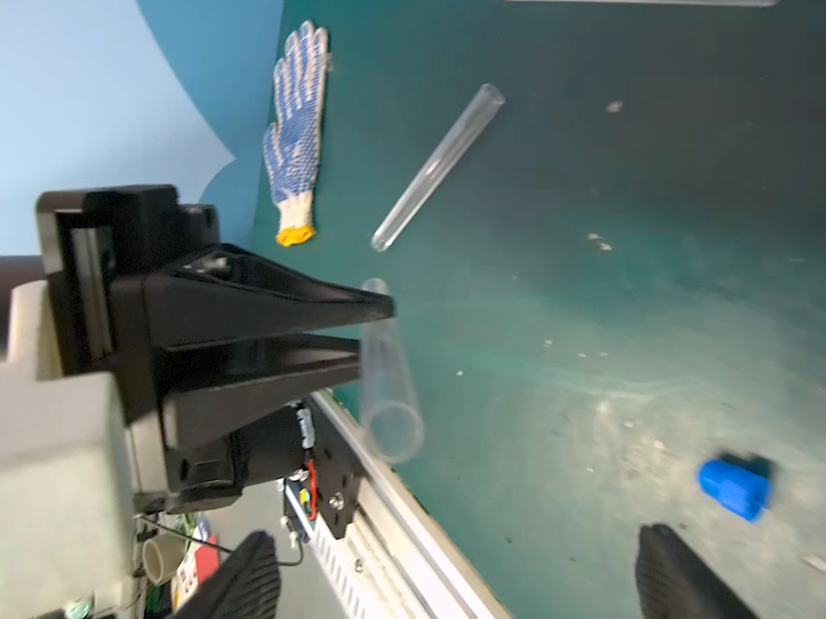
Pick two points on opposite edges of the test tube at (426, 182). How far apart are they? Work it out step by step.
True size ≈ 14.9 cm
Opposite edges: (376, 250), (497, 89)
Size in the image = √((497 − 376)² + (250 − 89)²) = 201 px
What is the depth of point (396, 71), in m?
0.372
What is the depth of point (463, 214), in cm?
30.7
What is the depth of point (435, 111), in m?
0.333
